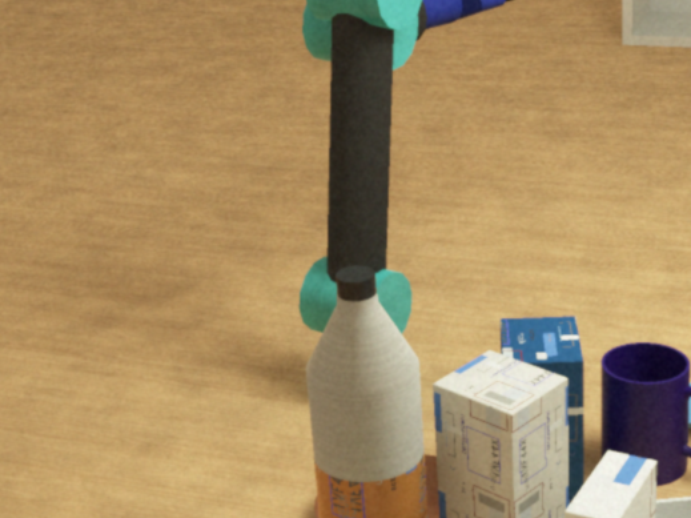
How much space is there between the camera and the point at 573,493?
1329 mm

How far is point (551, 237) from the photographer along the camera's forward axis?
6.260ft

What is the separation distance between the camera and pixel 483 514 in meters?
1.177

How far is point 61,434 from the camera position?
5.034 feet

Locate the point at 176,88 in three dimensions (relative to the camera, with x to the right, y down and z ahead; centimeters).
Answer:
(-30.1, -30.4, 261.8)

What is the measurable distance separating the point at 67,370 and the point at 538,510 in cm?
68.2

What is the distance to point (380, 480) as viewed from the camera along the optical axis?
44.52 inches

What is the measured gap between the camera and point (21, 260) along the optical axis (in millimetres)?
1962

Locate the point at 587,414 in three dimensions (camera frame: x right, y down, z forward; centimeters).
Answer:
(24.6, 15.8, 149.9)

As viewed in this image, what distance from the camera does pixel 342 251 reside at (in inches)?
58.93

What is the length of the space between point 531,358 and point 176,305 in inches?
25.10

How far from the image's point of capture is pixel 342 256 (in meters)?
1.498

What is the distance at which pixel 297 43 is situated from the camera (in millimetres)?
2829

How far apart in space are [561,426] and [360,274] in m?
0.211

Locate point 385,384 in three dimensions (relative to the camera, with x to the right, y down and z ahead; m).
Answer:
(0.030, 0.094, 1.102)
